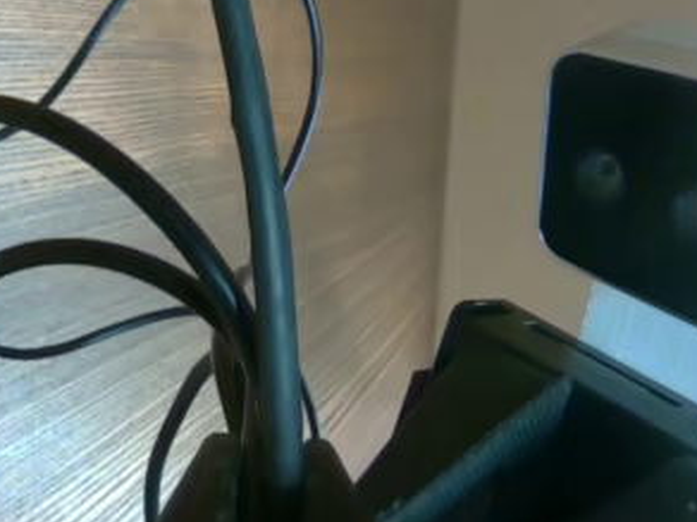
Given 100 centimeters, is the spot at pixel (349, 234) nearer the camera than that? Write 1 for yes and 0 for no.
1
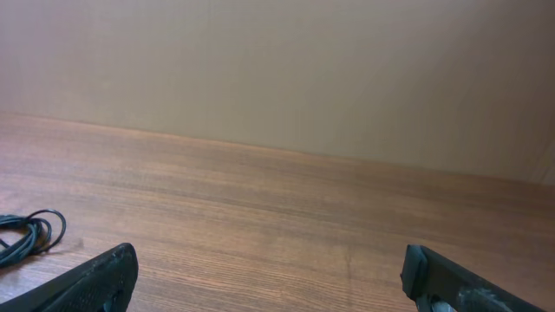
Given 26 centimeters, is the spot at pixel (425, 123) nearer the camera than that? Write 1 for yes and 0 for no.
0
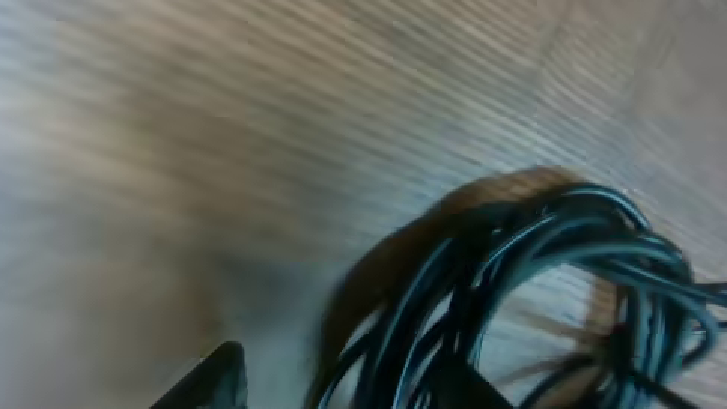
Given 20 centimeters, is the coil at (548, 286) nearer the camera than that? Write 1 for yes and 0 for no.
1
